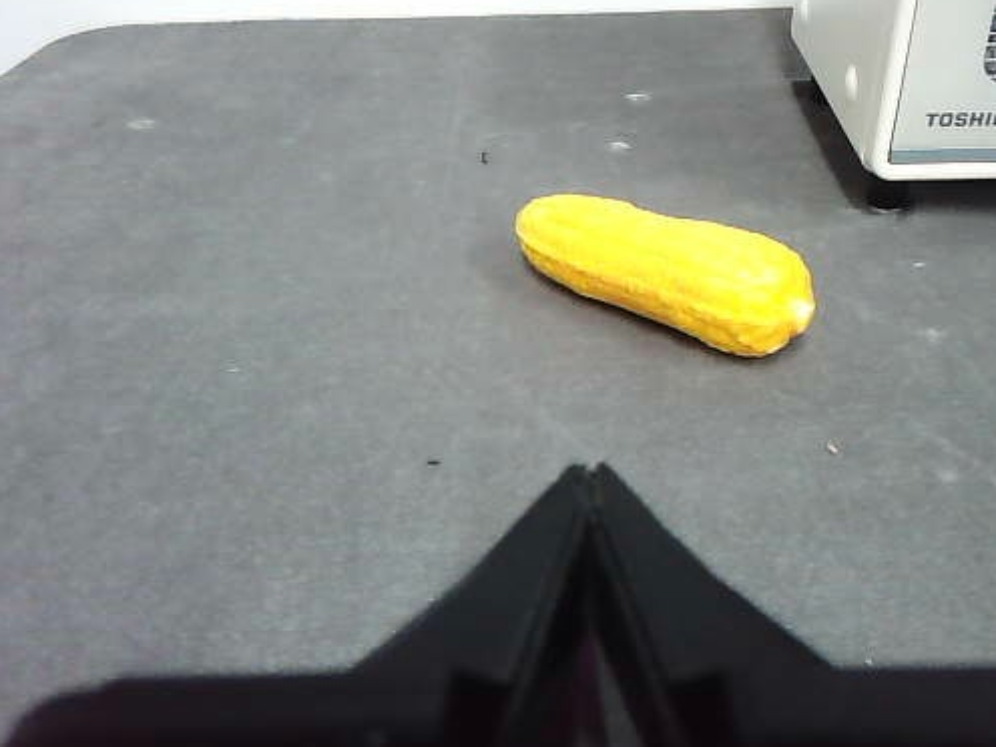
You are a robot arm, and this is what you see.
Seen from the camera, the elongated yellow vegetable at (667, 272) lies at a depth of 0.340 metres.
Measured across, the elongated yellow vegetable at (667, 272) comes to 0.041 metres.
